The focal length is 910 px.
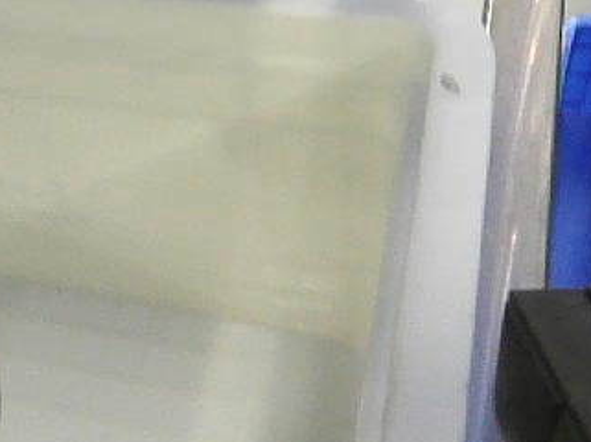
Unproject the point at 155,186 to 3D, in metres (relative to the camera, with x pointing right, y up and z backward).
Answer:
(-0.052, 0.013, -0.338)

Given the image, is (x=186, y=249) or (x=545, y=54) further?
(x=545, y=54)

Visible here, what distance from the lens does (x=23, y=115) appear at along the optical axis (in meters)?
0.316

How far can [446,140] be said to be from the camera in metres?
0.217

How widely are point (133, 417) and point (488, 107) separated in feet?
0.848

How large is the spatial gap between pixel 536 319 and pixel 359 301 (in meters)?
0.267

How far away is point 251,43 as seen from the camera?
257 millimetres

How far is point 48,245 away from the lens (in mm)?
405

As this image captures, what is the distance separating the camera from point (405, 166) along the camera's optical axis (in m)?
0.217

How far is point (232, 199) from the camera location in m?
0.333

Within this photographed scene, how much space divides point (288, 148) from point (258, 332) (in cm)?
15.4

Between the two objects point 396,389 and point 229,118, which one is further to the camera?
point 229,118

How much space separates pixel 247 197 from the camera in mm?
329

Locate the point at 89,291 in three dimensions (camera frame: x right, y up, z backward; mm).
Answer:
(-100, -34, -440)

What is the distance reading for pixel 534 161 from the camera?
43.1cm

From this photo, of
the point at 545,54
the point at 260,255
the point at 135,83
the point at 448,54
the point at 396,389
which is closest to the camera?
the point at 396,389

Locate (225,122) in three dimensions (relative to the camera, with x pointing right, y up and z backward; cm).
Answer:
(-2.3, 3.2, -29.2)

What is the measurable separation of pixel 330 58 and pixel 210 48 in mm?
36

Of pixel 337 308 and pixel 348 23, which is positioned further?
pixel 337 308

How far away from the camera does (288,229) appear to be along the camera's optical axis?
34.3cm

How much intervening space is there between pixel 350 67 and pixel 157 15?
0.058 metres

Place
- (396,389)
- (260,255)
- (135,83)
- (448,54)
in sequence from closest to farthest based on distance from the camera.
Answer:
(396,389) < (448,54) < (135,83) < (260,255)

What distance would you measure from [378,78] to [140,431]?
0.750 feet
